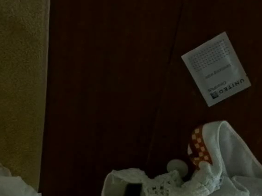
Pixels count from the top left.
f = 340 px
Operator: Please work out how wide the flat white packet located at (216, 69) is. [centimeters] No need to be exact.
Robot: Approx. 6 cm
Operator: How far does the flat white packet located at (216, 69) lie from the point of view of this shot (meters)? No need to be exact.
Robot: Approx. 0.45 m
